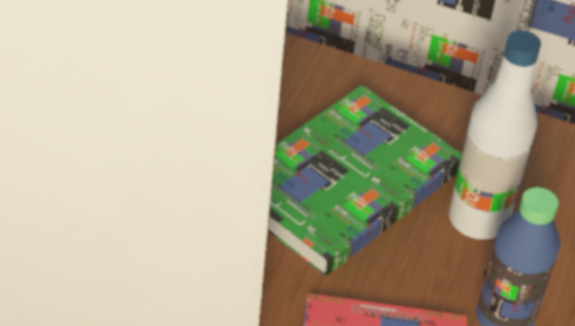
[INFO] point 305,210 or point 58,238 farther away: Point 305,210
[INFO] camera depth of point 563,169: 141 centimeters
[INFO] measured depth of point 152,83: 94 centimeters
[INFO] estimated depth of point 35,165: 100 centimeters
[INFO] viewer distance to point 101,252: 107 centimeters
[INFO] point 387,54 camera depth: 169 centimeters
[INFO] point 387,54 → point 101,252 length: 71 centimeters
